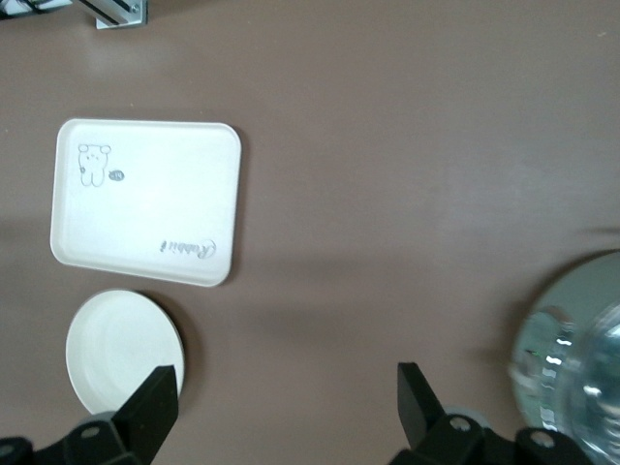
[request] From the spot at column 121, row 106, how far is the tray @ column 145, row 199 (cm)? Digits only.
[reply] 14.5
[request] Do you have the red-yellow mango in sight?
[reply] no
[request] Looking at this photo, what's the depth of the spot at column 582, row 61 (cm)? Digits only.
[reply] 39.5
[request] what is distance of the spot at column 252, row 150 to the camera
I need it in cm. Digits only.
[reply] 49.4
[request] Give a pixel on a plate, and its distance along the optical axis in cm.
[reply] column 124, row 348, 54.9 cm
